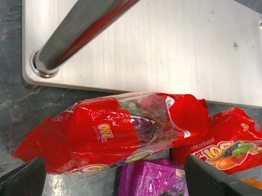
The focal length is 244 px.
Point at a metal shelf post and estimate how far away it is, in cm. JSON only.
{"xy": [83, 23], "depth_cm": 15.9}
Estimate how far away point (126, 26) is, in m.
0.31
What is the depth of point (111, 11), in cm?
14.2
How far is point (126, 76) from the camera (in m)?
0.31
